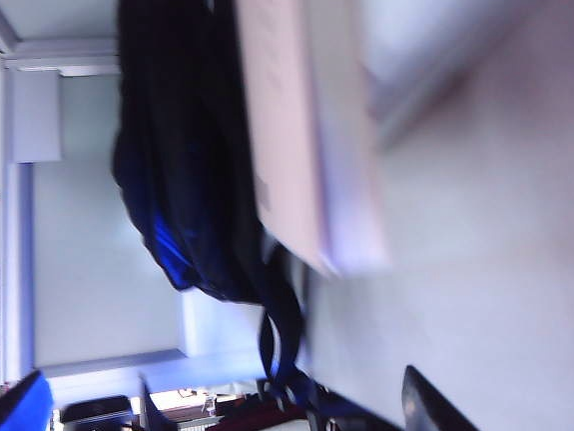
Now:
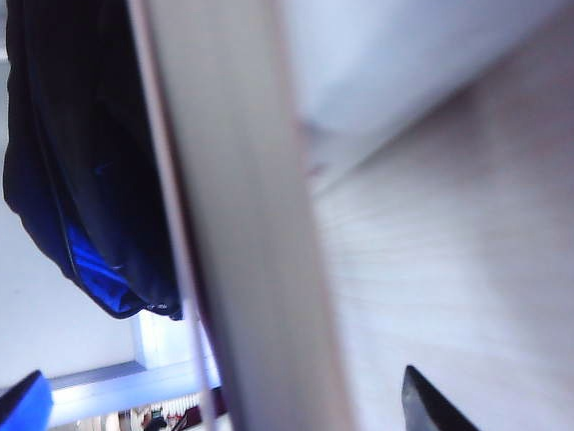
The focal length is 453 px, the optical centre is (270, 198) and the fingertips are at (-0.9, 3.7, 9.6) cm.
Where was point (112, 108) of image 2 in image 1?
[205, 101]
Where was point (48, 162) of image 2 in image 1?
[150, 143]
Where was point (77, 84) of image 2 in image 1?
[182, 82]
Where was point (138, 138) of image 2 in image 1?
[222, 126]
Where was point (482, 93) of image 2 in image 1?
[477, 78]
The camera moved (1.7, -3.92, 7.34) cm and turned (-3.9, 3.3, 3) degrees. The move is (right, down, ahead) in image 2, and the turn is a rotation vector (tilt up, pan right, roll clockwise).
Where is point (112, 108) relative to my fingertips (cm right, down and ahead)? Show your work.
Same point in image 1: (205, 101)
Lens distortion: small
Corrected for the turn = (205, 101) rotated by (3.9, -3.3, -3) degrees = (171, 71)
Disparity in x = 171 - 112 = 59 px
Pixels from centre = 171 - 270 = -99 px
Depth = (focal length * move right - pixels from centre * move ahead) / disparity = (453 * 1.7 - (-99) * 7.34) / 59 = (770.1 - (-726.66)) / 59 = 1496.76 / 59 = 25.4 cm
Right of the camera = (x - centre x) * depth / focal length = (112 - 270) * 25.4 / 453 = -8.9 cm
Down from the camera = (y - centre y) * depth / focal length = (108 - 198) * 25.4 / 453 = -5.0 cm
Offset = (right, down, depth) - fingertips = (-8.9, -5.0, 25.4) - (-0.9, 3.7, 9.6) = (-8.0, -8.7, 15.8) cm
Would the fingertips close on that exact spot? no
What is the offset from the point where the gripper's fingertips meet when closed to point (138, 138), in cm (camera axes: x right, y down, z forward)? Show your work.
Same point in image 1: (222, 126)
Lens distortion: small
Corrected for the turn = (222, 126) rotated by (3.9, -3.3, -3) degrees = (190, 97)
Disparity in x = 190 - 138 = 52 px
Pixels from centre = 190 - 270 = -80 px
Depth = (focal length * move right - pixels from centre * move ahead) / disparity = (453 * 1.7 - (-80) * 7.34) / 52 = (770.1 - (-587.2)) / 52 = 1357.3 / 52 = 26.1 cm
Right of the camera = (x - centre x) * depth / focal length = (138 - 270) * 26.1 / 453 = -7.6 cm
Down from the camera = (y - centre y) * depth / focal length = (138 - 198) * 26.1 / 453 = -3.5 cm
Offset = (right, down, depth) - fingertips = (-7.6, -3.5, 26.1) - (-0.9, 3.7, 9.6) = (-6.7, -7.2, 16.5) cm
Would the fingertips close on that exact spot? no
